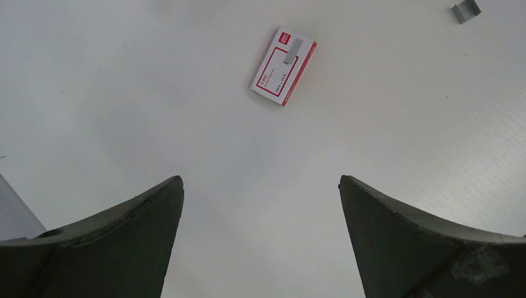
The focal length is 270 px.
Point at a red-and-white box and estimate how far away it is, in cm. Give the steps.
Pixel: (291, 49)
Edge pixels: (267, 97), (299, 33)
Apparent size = sqrt((299 - 267)^2 + (97 - 33)^2) = 72 px
Actual size ≈ 6.8 cm
Distance = focal length * actual size / apparent size = 270 * 6.8 / 72 = 25.5 cm
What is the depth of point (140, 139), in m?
0.325
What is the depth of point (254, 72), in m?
0.280
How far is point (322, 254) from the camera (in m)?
0.270
